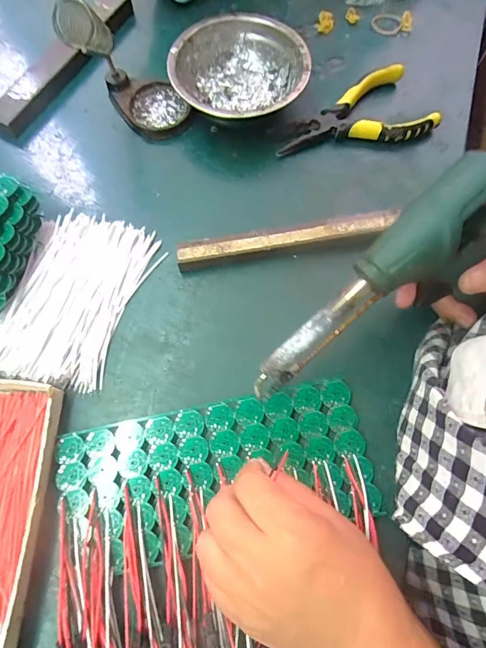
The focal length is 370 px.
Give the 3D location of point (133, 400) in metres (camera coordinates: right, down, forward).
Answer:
(-0.085, 0.060, 0.281)

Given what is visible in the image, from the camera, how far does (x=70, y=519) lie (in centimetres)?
24.5

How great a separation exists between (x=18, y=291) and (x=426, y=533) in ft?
1.110

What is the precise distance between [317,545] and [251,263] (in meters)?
0.216

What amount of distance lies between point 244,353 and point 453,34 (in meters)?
0.376

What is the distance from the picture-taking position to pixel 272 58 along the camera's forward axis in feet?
1.236

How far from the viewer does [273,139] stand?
1.201ft

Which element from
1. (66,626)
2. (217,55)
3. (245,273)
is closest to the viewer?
(66,626)

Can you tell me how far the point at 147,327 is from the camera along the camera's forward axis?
0.303 metres

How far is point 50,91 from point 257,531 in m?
0.436

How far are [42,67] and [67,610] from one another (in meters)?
0.465

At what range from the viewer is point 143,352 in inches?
11.62

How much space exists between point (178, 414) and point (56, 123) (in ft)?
1.057

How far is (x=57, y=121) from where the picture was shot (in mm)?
381

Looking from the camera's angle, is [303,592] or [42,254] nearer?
[303,592]

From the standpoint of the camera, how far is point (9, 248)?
0.296 metres

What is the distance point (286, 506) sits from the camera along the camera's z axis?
193 mm

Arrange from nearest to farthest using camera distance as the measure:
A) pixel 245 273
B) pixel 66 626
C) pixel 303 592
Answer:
pixel 303 592 → pixel 66 626 → pixel 245 273

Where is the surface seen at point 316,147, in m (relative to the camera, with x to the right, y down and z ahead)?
(0.070, -0.166, 0.361)

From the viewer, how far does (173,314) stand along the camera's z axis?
1.007ft

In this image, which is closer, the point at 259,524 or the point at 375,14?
the point at 259,524

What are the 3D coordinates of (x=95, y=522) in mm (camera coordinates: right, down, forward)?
(-101, 137, 244)

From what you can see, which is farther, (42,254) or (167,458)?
(42,254)
